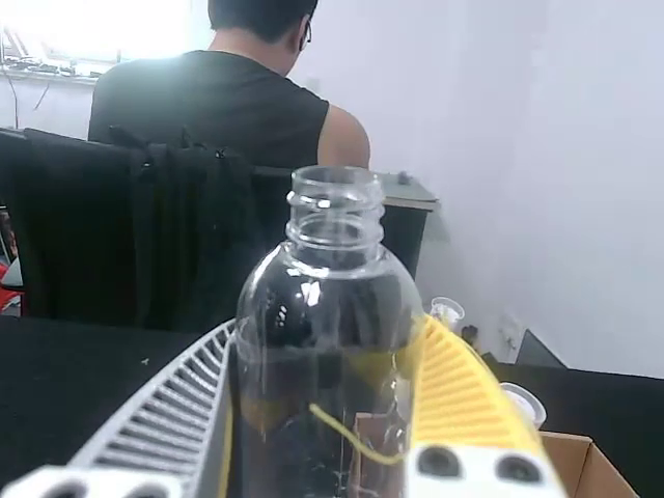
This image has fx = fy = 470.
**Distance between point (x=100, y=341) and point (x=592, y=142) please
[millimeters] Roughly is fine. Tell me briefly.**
Just about 1146 mm.

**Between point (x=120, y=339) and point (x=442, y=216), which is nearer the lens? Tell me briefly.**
Point (x=120, y=339) is nearer the lens.

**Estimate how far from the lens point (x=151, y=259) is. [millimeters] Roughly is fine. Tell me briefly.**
About 568 mm from the camera.

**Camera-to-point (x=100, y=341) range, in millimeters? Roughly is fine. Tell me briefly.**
Point (x=100, y=341) sits about 450 mm away.

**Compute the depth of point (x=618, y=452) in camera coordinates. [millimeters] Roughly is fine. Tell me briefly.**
The depth is 393 mm.

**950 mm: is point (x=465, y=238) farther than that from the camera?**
Yep.

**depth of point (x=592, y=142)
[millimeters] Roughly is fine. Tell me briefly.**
I'd say 1131 mm.

